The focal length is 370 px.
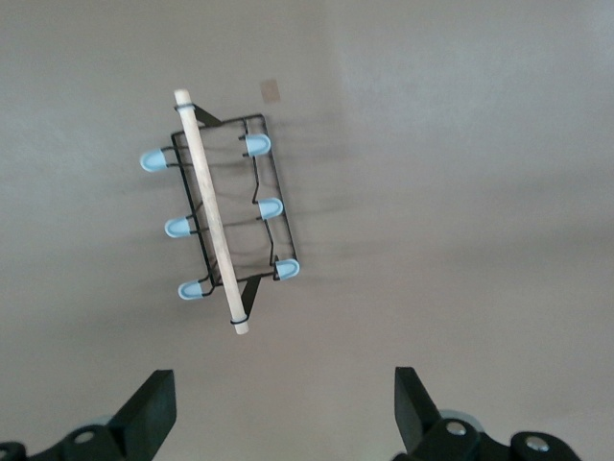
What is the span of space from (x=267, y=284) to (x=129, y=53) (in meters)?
0.371

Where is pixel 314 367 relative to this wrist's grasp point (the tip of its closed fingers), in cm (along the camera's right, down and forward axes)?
(1.7, 15.0, 43.0)

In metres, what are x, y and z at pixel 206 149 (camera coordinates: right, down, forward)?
(-0.146, -0.120, 0.524)

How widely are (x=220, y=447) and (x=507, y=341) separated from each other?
1.653 feet

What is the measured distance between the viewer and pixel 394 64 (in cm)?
51.4

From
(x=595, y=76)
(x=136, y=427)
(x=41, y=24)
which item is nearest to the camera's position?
(x=136, y=427)

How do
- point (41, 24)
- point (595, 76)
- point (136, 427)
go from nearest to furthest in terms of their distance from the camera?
1. point (136, 427)
2. point (41, 24)
3. point (595, 76)

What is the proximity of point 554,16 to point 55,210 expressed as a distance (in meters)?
0.755

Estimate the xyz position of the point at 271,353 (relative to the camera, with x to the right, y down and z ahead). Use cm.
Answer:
(-6.2, 18.8, 58.6)

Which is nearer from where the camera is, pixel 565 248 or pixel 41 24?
pixel 41 24

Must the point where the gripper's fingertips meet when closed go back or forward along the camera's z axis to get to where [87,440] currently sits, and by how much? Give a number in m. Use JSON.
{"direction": "back", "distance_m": 0.063}

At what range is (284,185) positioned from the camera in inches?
21.20

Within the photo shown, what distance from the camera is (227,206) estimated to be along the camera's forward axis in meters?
0.540

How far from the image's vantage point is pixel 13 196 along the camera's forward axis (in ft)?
1.712

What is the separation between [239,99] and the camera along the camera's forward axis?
513 mm

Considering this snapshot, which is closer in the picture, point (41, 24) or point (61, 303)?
point (41, 24)

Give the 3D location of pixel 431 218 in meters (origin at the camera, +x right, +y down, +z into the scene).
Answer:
(0.182, -0.024, 0.558)

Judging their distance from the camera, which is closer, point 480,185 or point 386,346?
point 480,185

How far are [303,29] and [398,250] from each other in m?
0.340

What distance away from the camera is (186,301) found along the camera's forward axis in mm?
563

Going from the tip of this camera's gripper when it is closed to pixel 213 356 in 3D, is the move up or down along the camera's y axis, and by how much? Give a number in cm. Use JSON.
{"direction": "down", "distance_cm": 12.9}

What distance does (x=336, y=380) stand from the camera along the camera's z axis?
0.600 metres

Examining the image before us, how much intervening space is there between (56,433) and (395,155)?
68.9 cm

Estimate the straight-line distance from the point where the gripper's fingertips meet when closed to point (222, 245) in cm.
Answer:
22.8

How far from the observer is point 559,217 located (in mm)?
567

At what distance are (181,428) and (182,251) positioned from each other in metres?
0.299

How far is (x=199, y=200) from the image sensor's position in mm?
537
